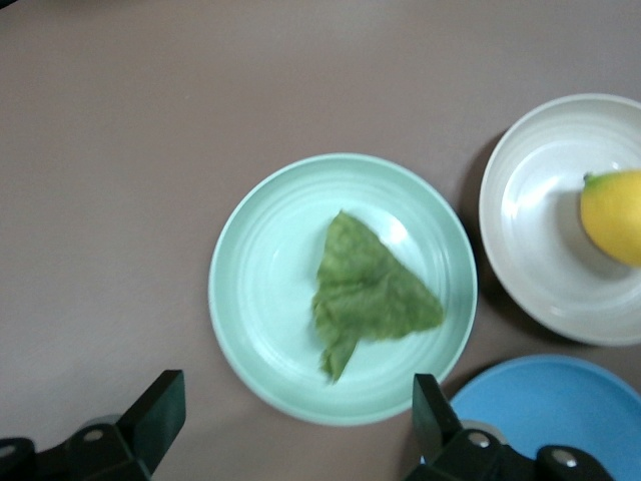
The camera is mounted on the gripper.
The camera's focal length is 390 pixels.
Question: If I drew a straight line from the lemon at (613, 215) to the lettuce at (371, 291), how long would it be? Report lengths in centimetres. Number only.
Answer: 18.4

Question: Assess if pixel (329, 60) is at a larger distance from the camera than the lemon at (613, 215). Return a boolean.
Answer: true

Question: how far away is the lettuce at (371, 291) from the camera in this shot
Report lengths in centimetres. Number only.
Answer: 29.1

Question: How much distance lies between the mint plate at (262, 301) and pixel (367, 94), point to point? Report lengths in centimetres. Number only.
Answer: 19.3

